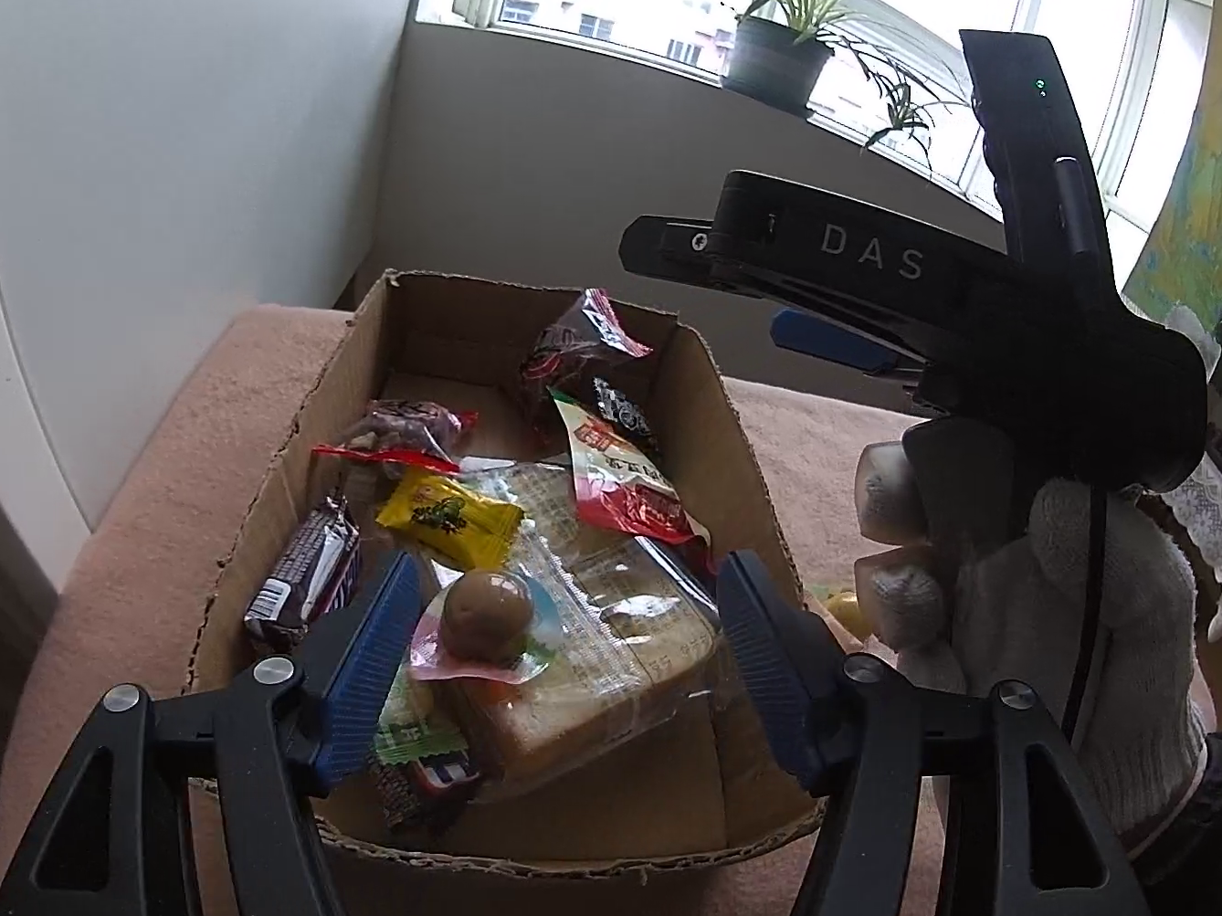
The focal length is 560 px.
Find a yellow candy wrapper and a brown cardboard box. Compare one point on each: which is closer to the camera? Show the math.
Yellow candy wrapper: pixel (475, 528), depth: about 17.9 cm
Brown cardboard box: pixel (693, 792), depth: about 15.5 cm
Depths: 15.5 < 17.9
Closer to the camera: brown cardboard box
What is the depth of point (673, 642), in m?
0.16
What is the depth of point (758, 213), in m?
0.10
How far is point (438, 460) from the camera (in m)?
0.19
